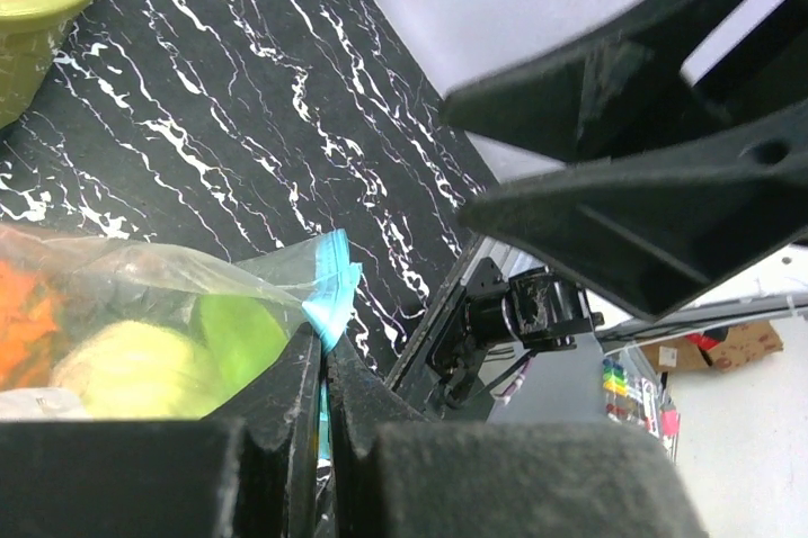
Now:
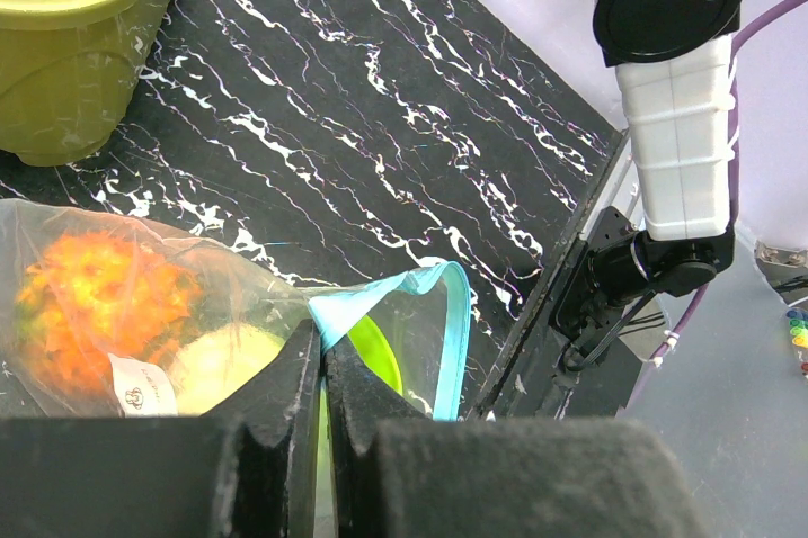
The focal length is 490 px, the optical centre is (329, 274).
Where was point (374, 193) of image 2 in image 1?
[285, 221]
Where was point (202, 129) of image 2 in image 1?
[115, 131]
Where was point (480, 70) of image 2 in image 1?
[396, 111]
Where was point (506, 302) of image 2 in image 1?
[392, 339]
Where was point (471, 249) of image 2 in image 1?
[368, 286]
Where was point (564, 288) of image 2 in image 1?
[441, 329]
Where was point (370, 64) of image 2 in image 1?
[296, 88]
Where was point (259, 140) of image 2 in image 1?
[176, 151]
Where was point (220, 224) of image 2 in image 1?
[124, 238]
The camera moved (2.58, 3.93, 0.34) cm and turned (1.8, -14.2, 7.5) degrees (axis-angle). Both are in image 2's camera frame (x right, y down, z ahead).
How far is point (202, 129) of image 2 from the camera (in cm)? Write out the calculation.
Same point in image 1: (115, 131)
Lens distortion: small
Without the rotation = (115, 131) rotated by (-1.8, 14.2, -7.5) degrees = (235, 177)
Shift in y = 177 - 129 = 48 px
Pixels from centre = 177 - 274 = -97 px
Depth = (focal length · move down - pixels from centre · move ahead) / shift = (490 · 3.93 - (-97) · 0.34) / 48 = (1925.7 - (-32.98)) / 48 = 1958.68 / 48 = 40.8 cm
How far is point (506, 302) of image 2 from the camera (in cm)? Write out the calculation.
Same point in image 1: (392, 339)
Lens distortion: small
Without the rotation = (392, 339) rotated by (-1.8, 14.2, -7.5) degrees = (532, 342)
Shift in y = 342 - 302 = 40 px
Pixels from centre = 342 - 274 = 68 px
Depth = (focal length · move down - pixels from centre · move ahead) / shift = (490 · 3.93 - 68 · 0.34) / 40 = (1925.7 - 23.12) / 40 = 1902.58 / 40 = 47.6 cm
